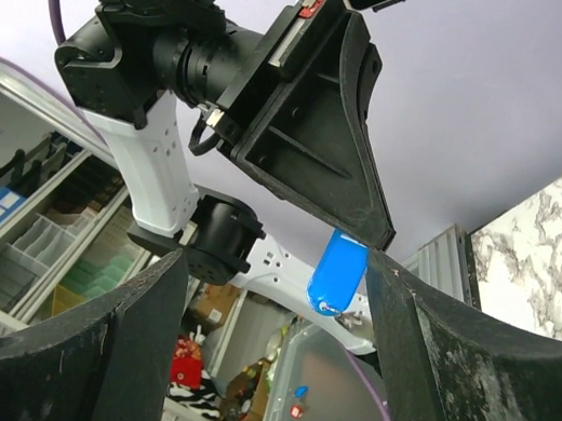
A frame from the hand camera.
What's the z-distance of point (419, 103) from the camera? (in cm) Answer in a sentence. From the viewpoint of this photo, point (419, 103) is 64.5 cm away.
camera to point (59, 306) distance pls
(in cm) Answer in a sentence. The camera is separated from point (59, 306) by 206.1 cm.
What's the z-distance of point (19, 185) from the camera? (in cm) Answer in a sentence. Point (19, 185) sits 244.3 cm from the camera.
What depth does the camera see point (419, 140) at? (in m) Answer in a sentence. Relative to the camera, point (419, 140) sits at a depth of 0.687 m.
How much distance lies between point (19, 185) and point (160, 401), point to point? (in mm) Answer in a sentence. A string stretched from point (19, 185) to point (160, 401) would measure 2751 mm.
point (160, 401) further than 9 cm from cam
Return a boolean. true
